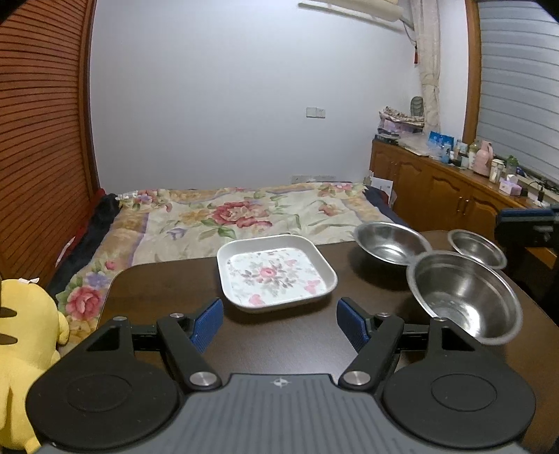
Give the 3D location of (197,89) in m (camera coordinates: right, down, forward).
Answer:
(-0.631, -1.129, 1.597)

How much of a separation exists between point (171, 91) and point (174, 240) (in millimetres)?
1344

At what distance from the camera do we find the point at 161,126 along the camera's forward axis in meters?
1.660

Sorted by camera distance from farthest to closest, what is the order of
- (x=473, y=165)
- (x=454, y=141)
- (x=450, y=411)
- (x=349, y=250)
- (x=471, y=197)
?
(x=454, y=141) → (x=473, y=165) → (x=471, y=197) → (x=349, y=250) → (x=450, y=411)

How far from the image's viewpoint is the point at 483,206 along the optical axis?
1.119 m

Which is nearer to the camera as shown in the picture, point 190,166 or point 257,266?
point 257,266

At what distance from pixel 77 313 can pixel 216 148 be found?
1653 millimetres

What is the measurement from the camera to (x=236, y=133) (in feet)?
6.089

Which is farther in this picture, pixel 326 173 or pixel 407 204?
pixel 326 173

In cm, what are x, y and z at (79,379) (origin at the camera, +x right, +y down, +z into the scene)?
(-5.6, 3.7, 4.7)

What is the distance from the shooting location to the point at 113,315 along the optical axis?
0.889 ft

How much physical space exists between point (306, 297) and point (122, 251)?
0.753 meters

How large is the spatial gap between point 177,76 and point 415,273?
1.977 metres

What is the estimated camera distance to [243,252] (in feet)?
1.312

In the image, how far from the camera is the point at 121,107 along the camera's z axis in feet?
4.842

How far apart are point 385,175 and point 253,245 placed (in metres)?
1.976

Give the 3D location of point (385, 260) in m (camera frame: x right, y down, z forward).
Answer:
(0.143, 0.024, 0.346)

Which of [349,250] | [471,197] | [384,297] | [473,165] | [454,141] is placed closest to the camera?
[384,297]

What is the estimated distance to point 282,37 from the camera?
1.540 metres

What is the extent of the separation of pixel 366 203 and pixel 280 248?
3.374ft

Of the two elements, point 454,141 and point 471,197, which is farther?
point 454,141

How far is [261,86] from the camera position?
171.7 centimetres

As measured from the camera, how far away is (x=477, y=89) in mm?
1270
